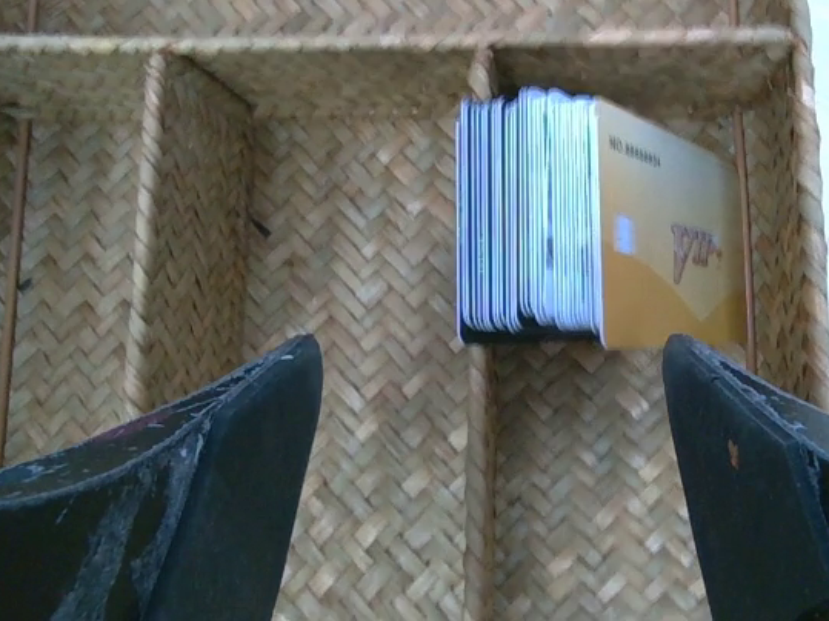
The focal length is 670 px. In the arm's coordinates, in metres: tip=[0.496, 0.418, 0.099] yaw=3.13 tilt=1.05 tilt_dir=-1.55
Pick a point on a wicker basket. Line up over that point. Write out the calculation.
Wicker basket: at (239, 206)
Spot straight below the gripper: (494, 349)
Gap right in the picture ≈ -0.087 m
Gap up in the picture ≈ 0.048 m
Picture right, in the arm's axes = (cos(yaw), sin(yaw)) = (cos(3.13), sin(3.13)) = (-1.000, 0.012)
Picture up, in the arm's axes = (-sin(yaw), cos(yaw)) = (-0.012, -1.000)
Move = gap right * picture right + gap up * picture up = -0.087 * (-1.000, 0.012) + 0.048 * (-0.012, -1.000) = (0.086, -0.049) m
New position = tip + move = (0.496, 0.418) + (0.086, -0.049) = (0.582, 0.369) m
Length of the move = sqrt(0.086^2 + (-0.049)^2) = 0.099 m
Lined up before moving (within 0.02 m)? 0.099 >= 0.02, so no
